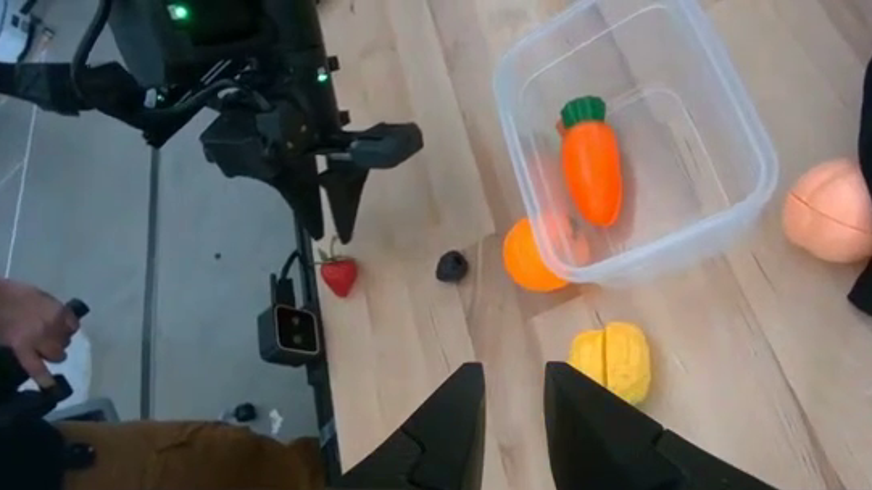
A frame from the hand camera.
If something is placed just right of the peach-coloured ball in the picture, is it on the side of the peach-coloured ball that faces the carrot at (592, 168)?
No.
If a spotlight crossed the photo starting at the left edge, would it light the peach-coloured ball before or after lighting the centre?
After.
At a constant speed, which of the peach-coloured ball or the strawberry at (337, 271) would the camera reach later if heading straight for it?
The strawberry.
With x increasing rightward in the image, would sorting the list [the carrot, the strawberry at (337, 271)] by descending x leave it unchanged?
Yes.
